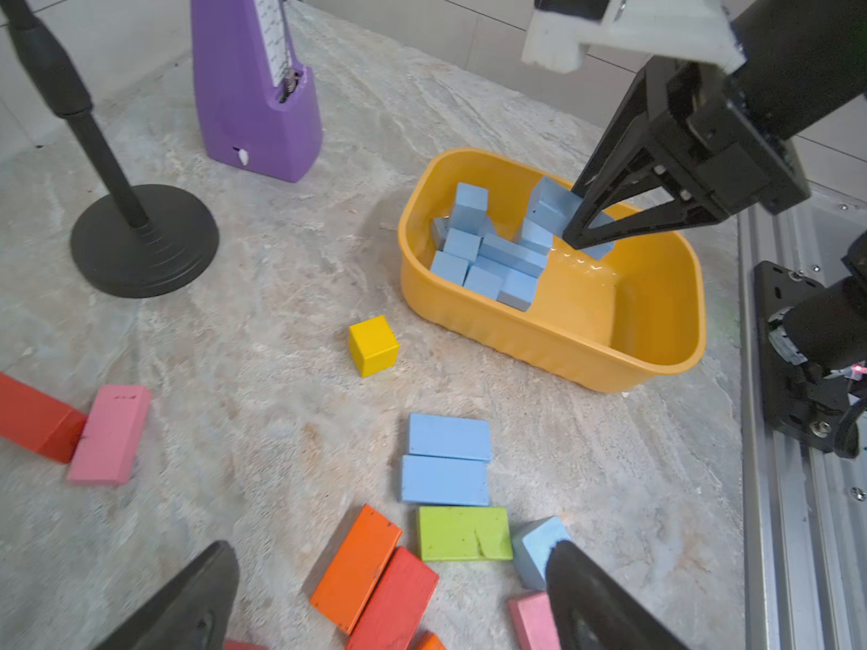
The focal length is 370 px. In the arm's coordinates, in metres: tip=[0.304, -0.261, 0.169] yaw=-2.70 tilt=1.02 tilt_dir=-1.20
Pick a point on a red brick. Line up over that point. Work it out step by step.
Red brick: pixel (395, 603)
Going straight down, the gripper lands at: (369, 568)
Offset right in the image ~ 0.016 m
Offset up in the image ~ -0.015 m
Image right, in the arm's axes = (cos(yaw), sin(yaw)) = (cos(-2.70), sin(-2.70)) = (-0.904, -0.427)
Image up, in the arm's axes = (-sin(yaw), cos(yaw)) = (0.427, -0.904)
Move = offset right * image right + offset up * image up = 0.016 * (-0.904, -0.427) + (-0.015) * (0.427, -0.904) = (-0.021, 0.007) m
Target = tip + move = (0.304, -0.261) + (-0.021, 0.007) = (0.283, -0.254) m
Length of the move = sqrt((-0.021)**2 + 0.007**2) = 0.022 m
Lined up before moving (within 0.02 m)? 0.022 >= 0.02, so no
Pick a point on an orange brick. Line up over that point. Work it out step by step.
Orange brick: pixel (355, 568)
Going straight down, the gripper lands at: (369, 568)
Offset right in the image ~ -0.009 m
Offset up in the image ~ 0.001 m
Image right, in the arm's axes = (cos(yaw), sin(yaw)) = (cos(-2.70), sin(-2.70)) = (-0.904, -0.427)
Image up, in the arm's axes = (-sin(yaw), cos(yaw)) = (0.427, -0.904)
Move = offset right * image right + offset up * image up = -0.009 * (-0.904, -0.427) + 0.001 * (0.427, -0.904) = (0.009, 0.003) m
Target = tip + move = (0.304, -0.261) + (0.009, 0.003) = (0.313, -0.258) m
Length of the move = sqrt(0.009**2 + 0.003**2) = 0.009 m
Lined up before moving (within 0.02 m)? 0.009 < 0.02, so yes
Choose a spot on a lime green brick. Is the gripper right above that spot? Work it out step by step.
Lime green brick: pixel (463, 531)
Going straight down, the gripper lands at: (369, 568)
Offset right in the image ~ 0.058 m
Offset up in the image ~ 0.019 m
Image right, in the arm's axes = (cos(yaw), sin(yaw)) = (cos(-2.70), sin(-2.70)) = (-0.904, -0.427)
Image up, in the arm's axes = (-sin(yaw), cos(yaw)) = (0.427, -0.904)
Move = offset right * image right + offset up * image up = 0.058 * (-0.904, -0.427) + 0.019 * (0.427, -0.904) = (-0.044, -0.042) m
Target = tip + move = (0.304, -0.261) + (-0.044, -0.042) = (0.260, -0.303) m
Length of the move = sqrt((-0.044)**2 + (-0.042)**2) = 0.061 m
Lined up (within 0.02 m)? 0.061 >= 0.02, so no
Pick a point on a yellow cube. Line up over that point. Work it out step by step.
Yellow cube: pixel (373, 346)
Going straight down, the gripper lands at: (369, 568)
Offset right in the image ~ -0.003 m
Offset up in the image ~ 0.130 m
Image right, in the arm's axes = (cos(yaw), sin(yaw)) = (cos(-2.70), sin(-2.70)) = (-0.904, -0.427)
Image up, in the arm's axes = (-sin(yaw), cos(yaw)) = (0.427, -0.904)
Move = offset right * image right + offset up * image up = -0.003 * (-0.904, -0.427) + 0.130 * (0.427, -0.904) = (0.058, -0.116) m
Target = tip + move = (0.304, -0.261) + (0.058, -0.116) = (0.362, -0.377) m
Length of the move = sqrt(0.058**2 + (-0.116)**2) = 0.130 m
Lined up before moving (within 0.02 m)? 0.130 >= 0.02, so no
